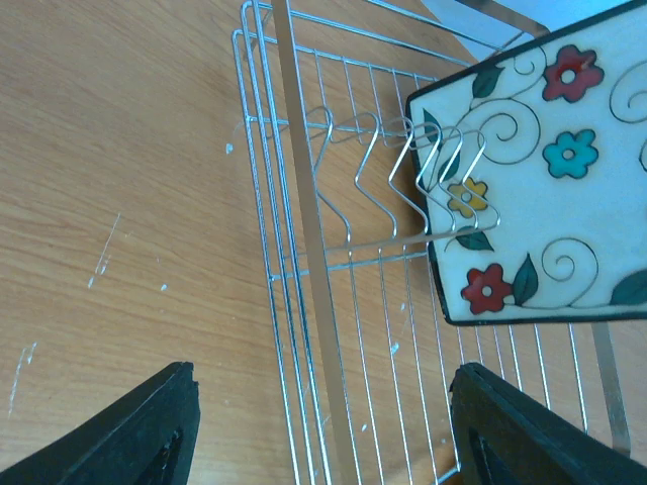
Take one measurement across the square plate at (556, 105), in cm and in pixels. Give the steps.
Real size ≈ 21.3 cm
Edges: (526, 44), (535, 320)
Apparent size = √((535 − 526)² + (320 − 44)²) = 276 px
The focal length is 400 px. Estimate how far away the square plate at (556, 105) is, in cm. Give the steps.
Depth = focal length × real size ÷ apparent size = 400 × 21.3 ÷ 276 = 30.9 cm
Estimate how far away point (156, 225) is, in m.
0.248
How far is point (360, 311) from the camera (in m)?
0.335
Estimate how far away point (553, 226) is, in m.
0.296
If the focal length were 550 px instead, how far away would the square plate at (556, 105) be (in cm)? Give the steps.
Depth = focal length × real size ÷ apparent size = 550 × 21.3 ÷ 276 = 42.4 cm
